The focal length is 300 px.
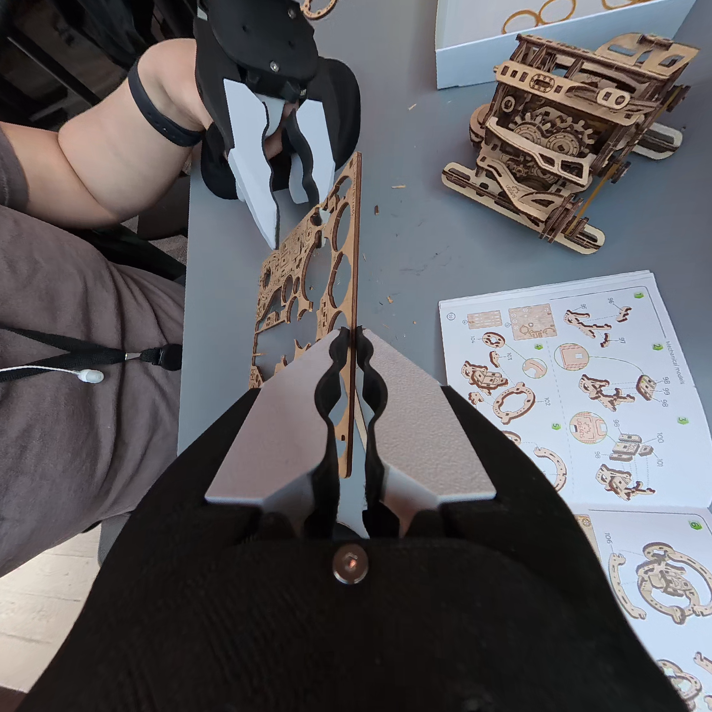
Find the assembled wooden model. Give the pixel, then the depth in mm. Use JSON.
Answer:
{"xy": [559, 146], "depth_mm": 183}

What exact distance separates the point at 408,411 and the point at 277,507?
0.042m

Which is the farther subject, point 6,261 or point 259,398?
point 6,261

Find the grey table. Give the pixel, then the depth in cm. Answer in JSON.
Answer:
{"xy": [416, 239], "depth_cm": 26.3}

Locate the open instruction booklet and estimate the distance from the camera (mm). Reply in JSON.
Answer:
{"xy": [578, 385], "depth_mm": 199}

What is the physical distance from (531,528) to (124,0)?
1.391m

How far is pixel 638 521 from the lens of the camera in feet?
0.604

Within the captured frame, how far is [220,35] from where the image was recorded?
182 millimetres

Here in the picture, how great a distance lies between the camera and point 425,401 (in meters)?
0.090

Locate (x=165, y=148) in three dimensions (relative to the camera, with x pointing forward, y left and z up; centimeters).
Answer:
(30.5, 19.4, 21.2)

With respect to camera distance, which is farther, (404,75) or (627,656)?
(404,75)

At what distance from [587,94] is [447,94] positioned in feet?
0.523

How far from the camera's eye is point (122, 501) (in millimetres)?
346

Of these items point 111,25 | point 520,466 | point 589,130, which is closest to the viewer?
point 520,466

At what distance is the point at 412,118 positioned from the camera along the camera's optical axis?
28.0 cm

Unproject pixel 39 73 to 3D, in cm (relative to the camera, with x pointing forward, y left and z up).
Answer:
(188.0, 199.2, 177.9)

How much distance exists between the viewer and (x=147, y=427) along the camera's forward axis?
1.121ft

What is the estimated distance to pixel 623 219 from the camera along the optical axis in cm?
21.6

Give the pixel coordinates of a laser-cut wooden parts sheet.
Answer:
(339,269)

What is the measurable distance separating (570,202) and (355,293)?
151 millimetres

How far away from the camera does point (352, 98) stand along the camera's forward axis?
28.7cm
